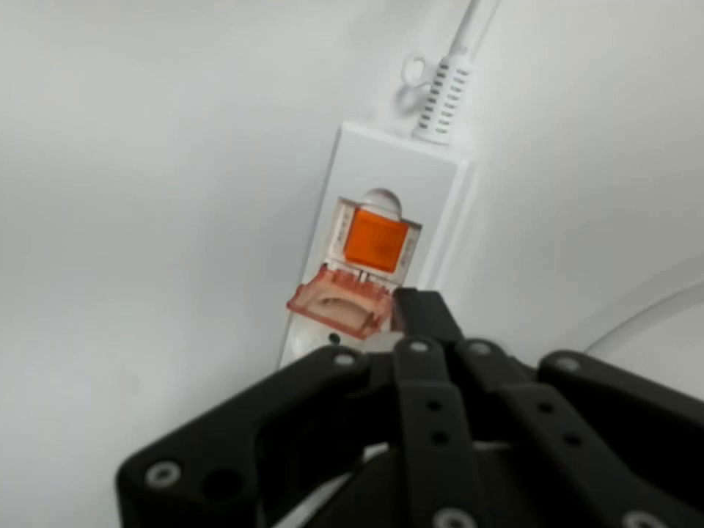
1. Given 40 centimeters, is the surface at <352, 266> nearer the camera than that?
Yep
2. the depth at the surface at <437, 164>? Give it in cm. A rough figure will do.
19 centimeters
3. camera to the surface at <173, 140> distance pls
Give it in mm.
266 millimeters
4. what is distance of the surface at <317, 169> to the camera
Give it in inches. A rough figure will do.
10 inches
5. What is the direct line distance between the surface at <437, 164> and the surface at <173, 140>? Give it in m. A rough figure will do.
0.14 meters
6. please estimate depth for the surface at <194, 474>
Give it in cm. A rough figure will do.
8 centimeters
